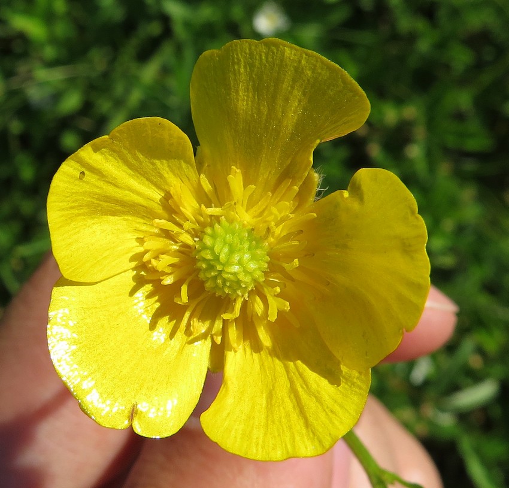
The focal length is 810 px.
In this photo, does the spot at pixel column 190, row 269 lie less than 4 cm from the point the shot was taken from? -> nope
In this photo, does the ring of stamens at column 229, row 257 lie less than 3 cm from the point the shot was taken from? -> nope
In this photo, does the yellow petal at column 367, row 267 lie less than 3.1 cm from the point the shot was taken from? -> nope
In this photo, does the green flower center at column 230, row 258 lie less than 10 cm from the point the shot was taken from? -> yep
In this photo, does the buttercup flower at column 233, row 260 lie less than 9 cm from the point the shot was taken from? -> yep
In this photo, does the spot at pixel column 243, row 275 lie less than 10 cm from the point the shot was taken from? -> yep
